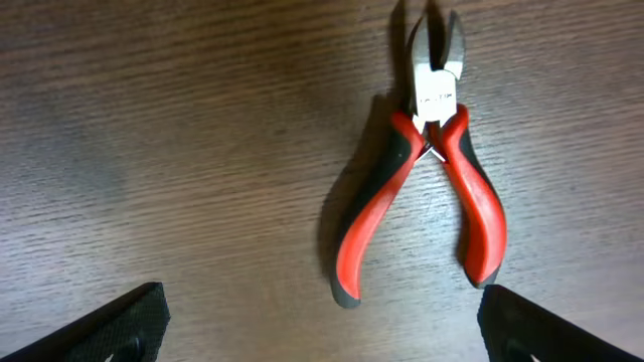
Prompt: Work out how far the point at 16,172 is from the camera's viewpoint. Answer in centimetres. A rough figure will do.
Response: Somewhere near 11 cm.

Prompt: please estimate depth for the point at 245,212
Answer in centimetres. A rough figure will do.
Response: I'd say 12 cm.

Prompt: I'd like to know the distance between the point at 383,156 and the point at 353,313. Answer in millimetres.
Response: Best guess: 84 mm.

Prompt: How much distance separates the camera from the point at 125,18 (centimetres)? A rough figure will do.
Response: The depth is 9 cm.

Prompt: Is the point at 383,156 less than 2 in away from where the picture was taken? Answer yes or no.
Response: no

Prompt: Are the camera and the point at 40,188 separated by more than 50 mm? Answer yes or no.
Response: yes

